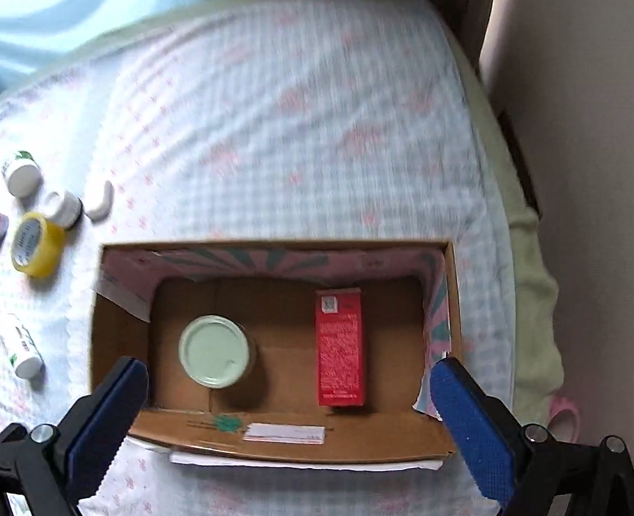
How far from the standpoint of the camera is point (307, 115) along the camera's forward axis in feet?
1.317

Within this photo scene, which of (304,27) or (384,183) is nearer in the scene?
(384,183)

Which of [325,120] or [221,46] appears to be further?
[221,46]

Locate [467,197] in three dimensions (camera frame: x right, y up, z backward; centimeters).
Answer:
(17.3, 6.9, -35.4)

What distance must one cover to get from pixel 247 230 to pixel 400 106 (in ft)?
0.829

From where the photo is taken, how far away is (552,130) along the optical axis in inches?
17.45

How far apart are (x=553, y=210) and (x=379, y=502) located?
520 millimetres

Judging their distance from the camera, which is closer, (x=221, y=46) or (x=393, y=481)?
(x=393, y=481)

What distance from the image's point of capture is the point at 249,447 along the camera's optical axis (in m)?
0.227

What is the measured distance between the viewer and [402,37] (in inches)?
16.96

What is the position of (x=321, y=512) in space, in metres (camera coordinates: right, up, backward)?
(0.012, -0.263, -0.275)

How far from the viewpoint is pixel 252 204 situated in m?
0.376

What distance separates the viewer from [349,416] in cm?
28.9

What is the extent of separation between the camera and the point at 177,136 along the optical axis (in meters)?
0.413

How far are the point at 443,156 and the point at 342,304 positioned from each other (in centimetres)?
22.1

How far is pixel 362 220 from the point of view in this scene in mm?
360

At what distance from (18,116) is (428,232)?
86.6cm

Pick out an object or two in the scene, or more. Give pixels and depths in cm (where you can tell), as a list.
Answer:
- red carton (338, 346): 28.8 cm
- beige wall (614, 166)
- small white jar (63, 206): 36.2 cm
- white case (100, 201): 38.6 cm
- pale green lid (214, 351): 29.7 cm
- open cardboard box (121, 330): 29.0 cm
